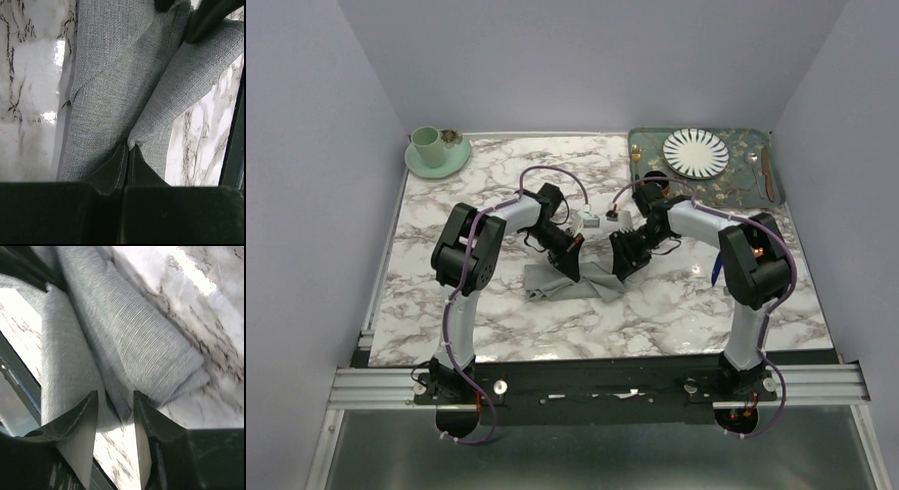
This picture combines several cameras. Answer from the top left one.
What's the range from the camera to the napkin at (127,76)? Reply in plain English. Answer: Depth: 13.9cm.
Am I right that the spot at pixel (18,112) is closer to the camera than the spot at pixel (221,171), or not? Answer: yes
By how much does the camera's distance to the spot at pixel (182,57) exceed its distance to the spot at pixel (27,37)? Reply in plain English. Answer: 3.0cm more distance.
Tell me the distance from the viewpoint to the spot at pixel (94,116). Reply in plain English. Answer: Close to 12.5cm.
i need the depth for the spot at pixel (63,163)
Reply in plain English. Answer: About 12.8cm.
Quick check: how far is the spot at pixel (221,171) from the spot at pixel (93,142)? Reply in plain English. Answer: Looks like 23.8cm.
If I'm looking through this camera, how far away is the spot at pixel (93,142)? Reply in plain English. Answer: Estimated at 12.8cm.
